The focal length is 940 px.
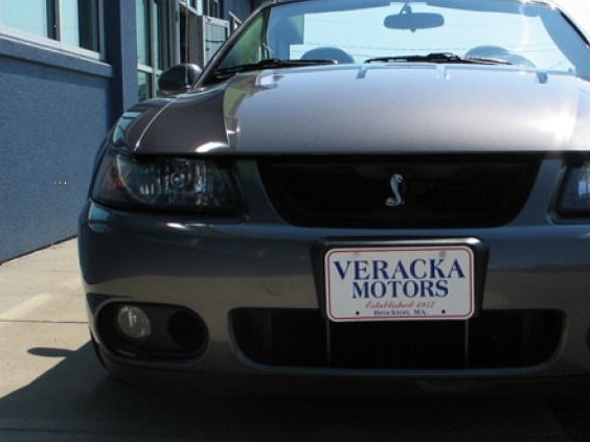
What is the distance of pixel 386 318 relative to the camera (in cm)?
214

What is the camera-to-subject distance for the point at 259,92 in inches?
107

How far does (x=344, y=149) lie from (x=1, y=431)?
130 cm

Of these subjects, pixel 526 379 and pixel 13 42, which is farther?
pixel 13 42

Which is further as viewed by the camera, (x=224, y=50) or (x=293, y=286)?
(x=224, y=50)

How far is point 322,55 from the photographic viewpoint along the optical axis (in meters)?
3.50

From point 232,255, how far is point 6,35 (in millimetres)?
4111

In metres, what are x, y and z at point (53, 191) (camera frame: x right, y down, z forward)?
(-1.60, -0.20, 6.44)

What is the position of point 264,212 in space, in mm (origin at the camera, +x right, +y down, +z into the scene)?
(-72, -20, 2240)

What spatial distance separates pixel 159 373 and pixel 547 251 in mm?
992

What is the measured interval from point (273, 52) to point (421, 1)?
700 millimetres

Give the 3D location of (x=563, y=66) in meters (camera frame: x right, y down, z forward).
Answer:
(0.97, -0.56, 3.33)

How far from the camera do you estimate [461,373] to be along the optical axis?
2176 mm

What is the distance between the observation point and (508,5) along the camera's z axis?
3.73m

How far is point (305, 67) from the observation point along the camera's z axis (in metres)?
3.18

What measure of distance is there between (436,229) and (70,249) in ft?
15.0

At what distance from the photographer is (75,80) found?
697 cm

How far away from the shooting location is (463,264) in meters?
2.11

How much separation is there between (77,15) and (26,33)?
4.98ft

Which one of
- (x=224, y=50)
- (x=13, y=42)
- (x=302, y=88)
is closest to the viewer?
(x=302, y=88)

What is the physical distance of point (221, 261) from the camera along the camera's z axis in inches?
87.3

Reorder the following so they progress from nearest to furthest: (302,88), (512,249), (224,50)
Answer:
1. (512,249)
2. (302,88)
3. (224,50)

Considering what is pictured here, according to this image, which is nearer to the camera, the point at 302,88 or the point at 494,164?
the point at 494,164
